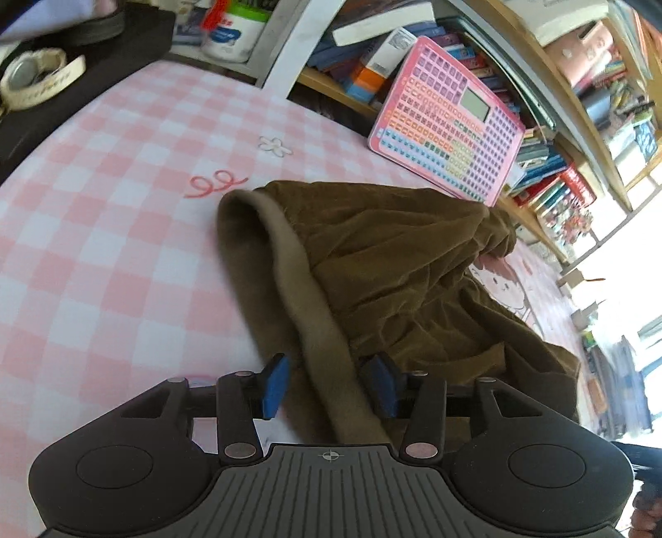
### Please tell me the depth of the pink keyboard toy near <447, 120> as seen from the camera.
It's about 42 centimetres away.

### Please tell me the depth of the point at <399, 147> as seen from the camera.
It's about 42 centimetres away.

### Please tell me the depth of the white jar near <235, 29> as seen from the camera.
It's about 33 centimetres away.

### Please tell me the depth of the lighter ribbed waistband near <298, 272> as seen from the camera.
It's about 17 centimetres away.

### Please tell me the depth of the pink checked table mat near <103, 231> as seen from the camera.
It's about 15 centimetres away.

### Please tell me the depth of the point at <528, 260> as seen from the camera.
It's about 58 centimetres away.

